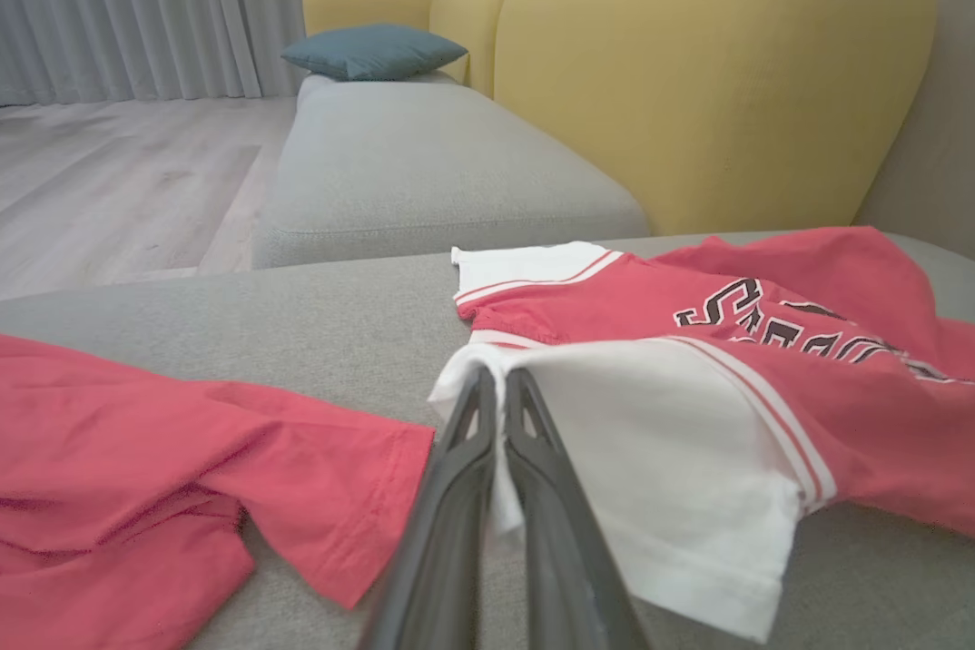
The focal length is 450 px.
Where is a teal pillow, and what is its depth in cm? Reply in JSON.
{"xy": [383, 52], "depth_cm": 140.2}
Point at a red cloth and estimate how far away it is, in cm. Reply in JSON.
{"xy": [96, 462], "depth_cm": 15.7}
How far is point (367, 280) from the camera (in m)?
0.364
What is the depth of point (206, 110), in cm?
260.4
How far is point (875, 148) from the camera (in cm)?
61.1
